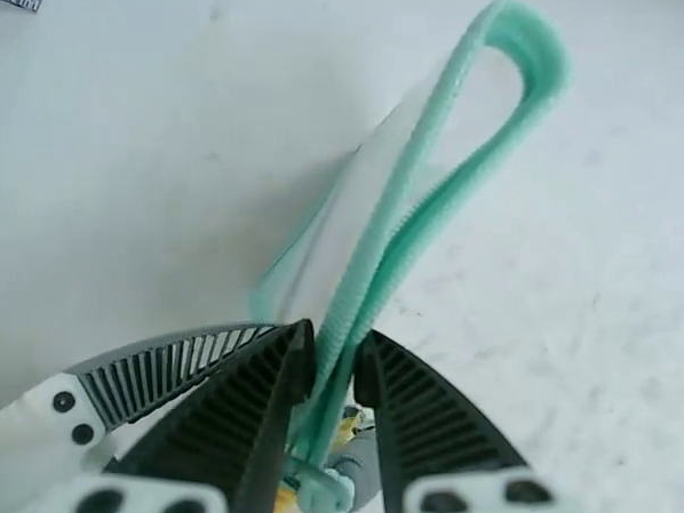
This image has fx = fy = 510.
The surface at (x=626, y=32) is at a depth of 322 mm.
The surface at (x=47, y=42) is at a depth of 360 mm.
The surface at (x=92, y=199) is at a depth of 339 mm.
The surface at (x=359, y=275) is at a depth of 128 mm.
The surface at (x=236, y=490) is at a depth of 80 mm.
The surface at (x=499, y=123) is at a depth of 319 mm.
